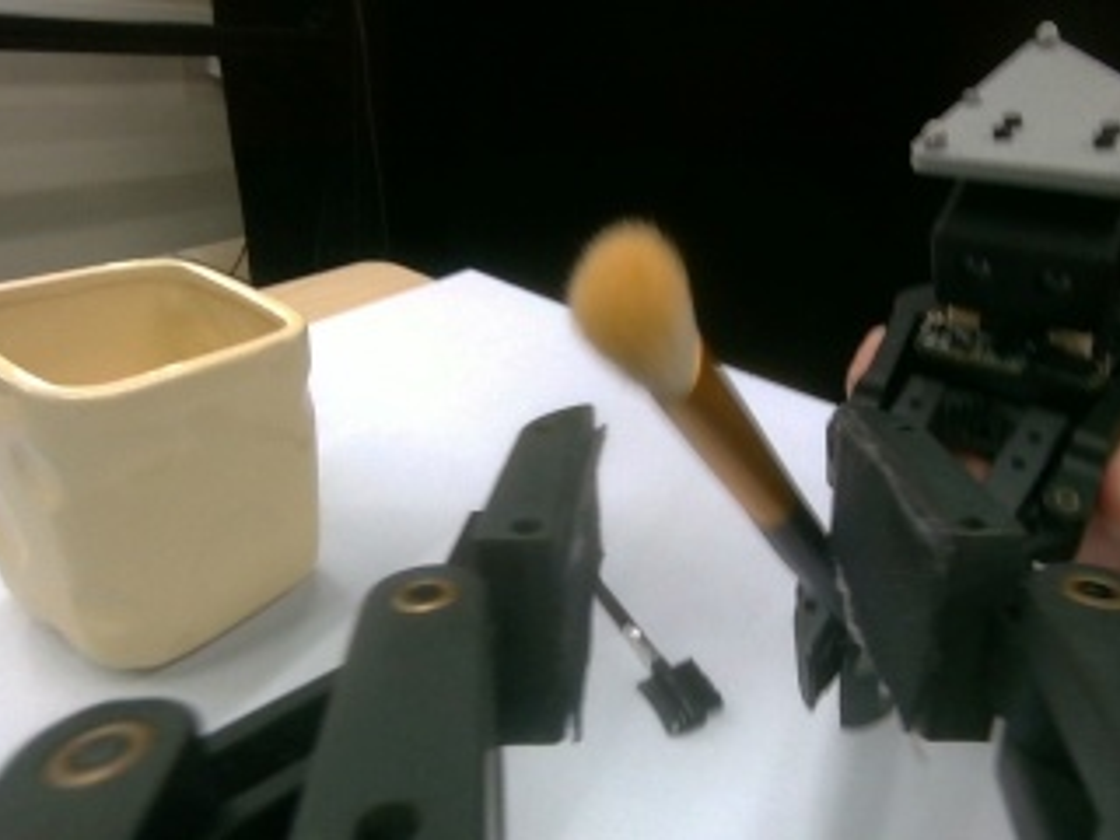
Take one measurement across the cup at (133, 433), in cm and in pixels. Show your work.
Physical size ~ 13.4 cm
Opposite edges: (100, 267), (178, 655)
Size in the image = sqrt((178 - 100)**2 + (655 - 267)**2) = 396 px
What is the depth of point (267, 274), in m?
1.346
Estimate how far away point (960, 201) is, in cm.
19.0
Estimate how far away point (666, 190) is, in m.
1.007
